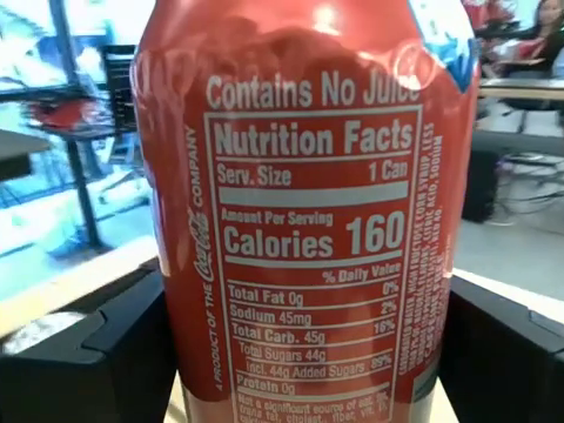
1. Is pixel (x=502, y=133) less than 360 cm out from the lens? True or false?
True.
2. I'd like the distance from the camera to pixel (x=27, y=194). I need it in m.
2.837 m.
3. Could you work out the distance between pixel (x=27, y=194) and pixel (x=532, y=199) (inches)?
147.6 in.
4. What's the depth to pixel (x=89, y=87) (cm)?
225.3 cm.
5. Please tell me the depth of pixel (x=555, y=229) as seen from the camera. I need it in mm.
2376 mm.
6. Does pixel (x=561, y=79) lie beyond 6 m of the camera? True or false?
False.
